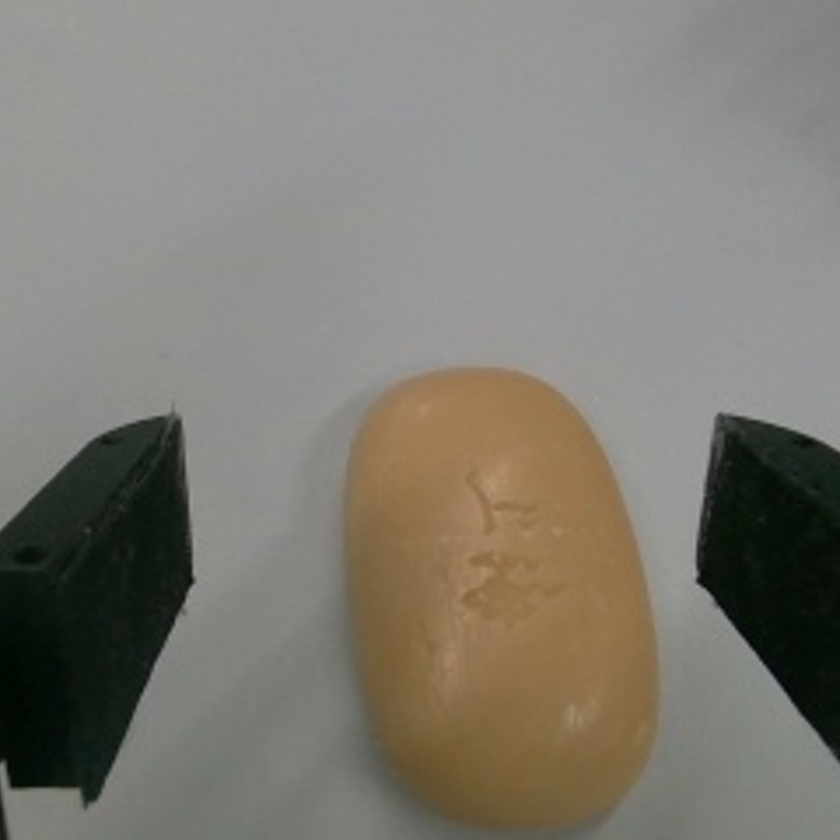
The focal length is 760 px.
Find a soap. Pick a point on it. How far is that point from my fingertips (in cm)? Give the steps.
Where the fingertips would meet: pixel (429, 470), depth ~ 11.4 cm
Soap: pixel (502, 610), depth ~ 13.9 cm
Ahead = object depth - fingertip depth = 13.9 - 11.4 = 2.5 cm
Right of the fingertips ~ 1.6 cm
Down from the fingertips ~ 2.7 cm
Total distance = sqrt(ahead**2 + right**2 + down**2) = sqrt(2.5**2 + 1.6**2 + 2.7**2) = 4.0 cm
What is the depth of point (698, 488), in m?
0.176
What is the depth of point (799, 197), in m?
0.220
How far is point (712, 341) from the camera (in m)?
0.195
